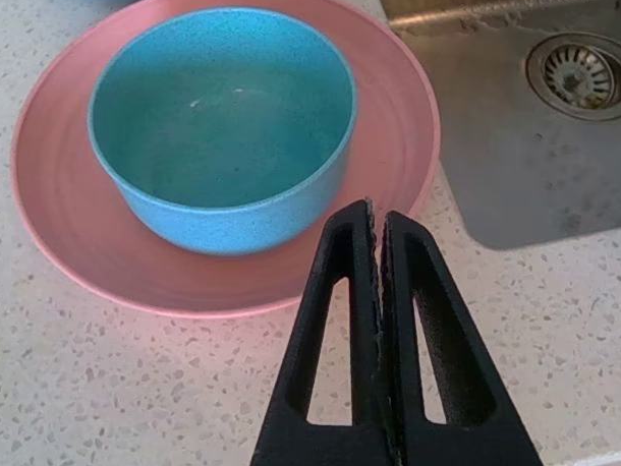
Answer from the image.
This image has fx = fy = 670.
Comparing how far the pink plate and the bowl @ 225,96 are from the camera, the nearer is the pink plate.
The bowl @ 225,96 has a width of 0.102 m.
